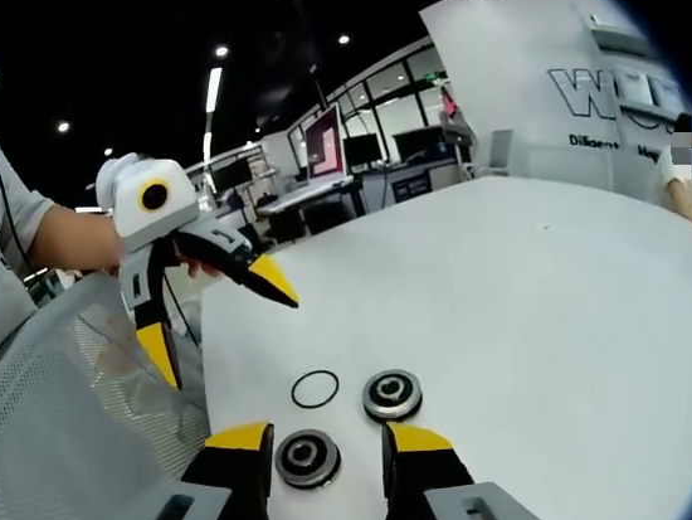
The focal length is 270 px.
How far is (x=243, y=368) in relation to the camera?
25.6 cm

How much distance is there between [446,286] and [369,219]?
39.7cm

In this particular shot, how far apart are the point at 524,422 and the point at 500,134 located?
2071 mm

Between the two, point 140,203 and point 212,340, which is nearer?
point 140,203

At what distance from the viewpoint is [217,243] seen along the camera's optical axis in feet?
0.66

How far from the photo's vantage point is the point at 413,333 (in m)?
0.24

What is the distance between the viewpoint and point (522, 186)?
25.54 inches

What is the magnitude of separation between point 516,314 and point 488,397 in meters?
0.10

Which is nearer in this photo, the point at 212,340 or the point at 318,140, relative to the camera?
the point at 212,340

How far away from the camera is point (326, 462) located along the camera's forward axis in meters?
0.12

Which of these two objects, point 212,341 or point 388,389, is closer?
point 388,389

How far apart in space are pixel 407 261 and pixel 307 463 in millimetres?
312

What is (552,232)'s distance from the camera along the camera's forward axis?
1.140 feet

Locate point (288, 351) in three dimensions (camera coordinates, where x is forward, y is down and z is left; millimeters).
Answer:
(264, 96, 60)

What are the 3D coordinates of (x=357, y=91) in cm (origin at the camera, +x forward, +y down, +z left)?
(321.9, -239.2, -20.4)

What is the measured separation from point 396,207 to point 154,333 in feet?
2.24

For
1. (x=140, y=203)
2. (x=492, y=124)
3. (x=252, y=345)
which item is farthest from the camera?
(x=492, y=124)

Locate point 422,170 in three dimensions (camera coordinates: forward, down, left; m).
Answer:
(1.947, -0.706, -0.595)

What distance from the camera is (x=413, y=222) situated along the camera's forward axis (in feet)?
1.84

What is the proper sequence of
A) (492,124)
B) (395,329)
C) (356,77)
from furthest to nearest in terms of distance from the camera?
(356,77) > (492,124) > (395,329)

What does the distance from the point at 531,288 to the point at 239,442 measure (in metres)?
0.30

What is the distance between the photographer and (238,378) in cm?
24.1

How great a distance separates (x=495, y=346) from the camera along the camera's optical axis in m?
0.19
